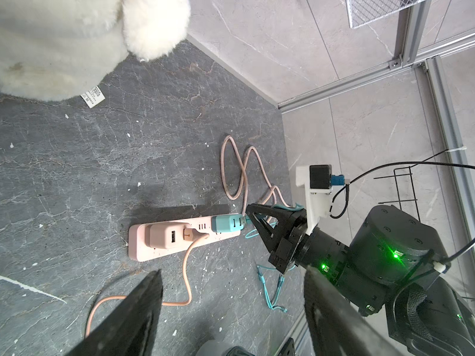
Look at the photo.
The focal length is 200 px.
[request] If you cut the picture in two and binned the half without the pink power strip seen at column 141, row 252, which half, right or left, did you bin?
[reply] Right.
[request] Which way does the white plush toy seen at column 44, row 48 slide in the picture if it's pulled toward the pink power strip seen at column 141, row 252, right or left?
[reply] Right.
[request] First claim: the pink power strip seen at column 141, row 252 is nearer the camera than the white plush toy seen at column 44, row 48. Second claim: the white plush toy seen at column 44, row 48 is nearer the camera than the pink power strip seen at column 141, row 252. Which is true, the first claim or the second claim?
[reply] The second claim.
